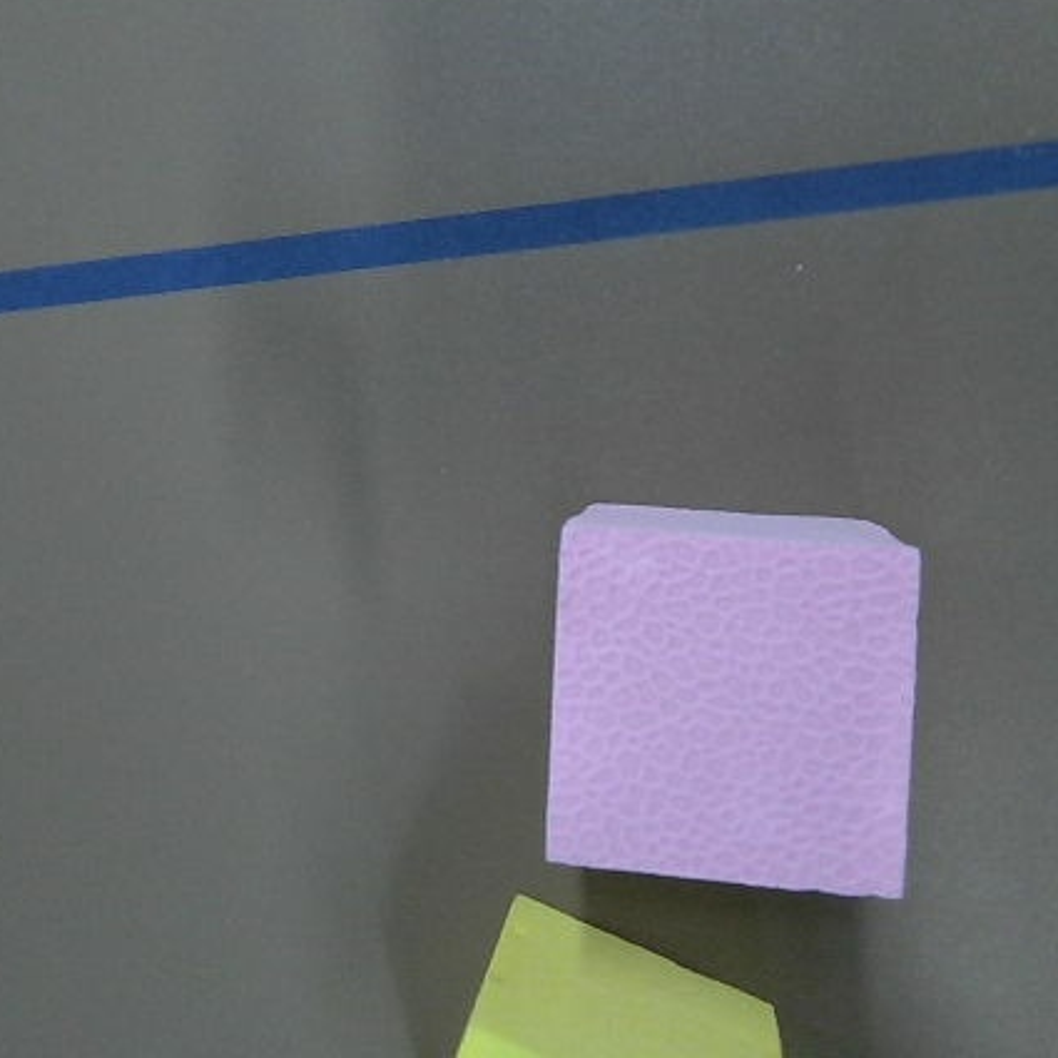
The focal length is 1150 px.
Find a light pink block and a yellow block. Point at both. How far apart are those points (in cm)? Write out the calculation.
Light pink block: at (735, 648), depth: about 19.9 cm
Yellow block: at (568, 989), depth: about 23.5 cm
Gap in the image plane: about 8.1 cm
Depth gap = 23.5 - 19.9 = 3.6 cm
Straight-line distance = sqrt(gap in the image plane^2 + depth gap^2) = sqrt(8.1^2 + 3.6^2) = 8.9 cm
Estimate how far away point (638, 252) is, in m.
0.26
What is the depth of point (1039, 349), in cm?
24.8
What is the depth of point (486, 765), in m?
0.27
